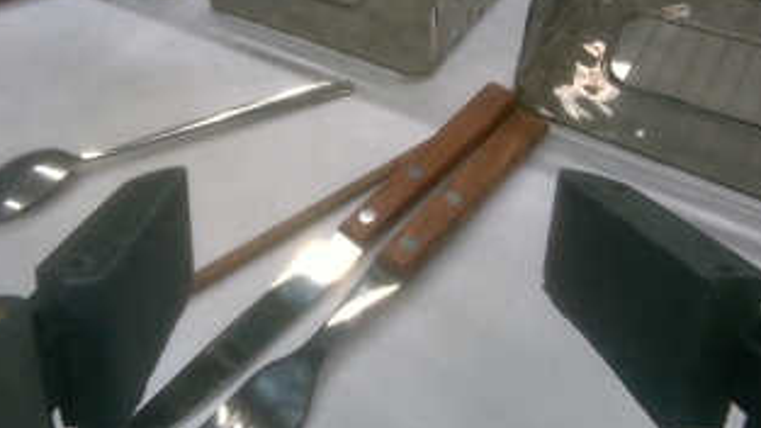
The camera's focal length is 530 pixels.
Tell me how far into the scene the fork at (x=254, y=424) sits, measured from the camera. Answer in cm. 16cm.
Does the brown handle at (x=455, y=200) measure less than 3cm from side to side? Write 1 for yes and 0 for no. 1
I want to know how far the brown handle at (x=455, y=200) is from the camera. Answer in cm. The brown handle at (x=455, y=200) sits about 19cm away.
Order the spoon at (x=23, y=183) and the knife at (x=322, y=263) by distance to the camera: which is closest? The knife is nearer.
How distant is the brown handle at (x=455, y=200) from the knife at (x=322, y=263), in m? 0.05m
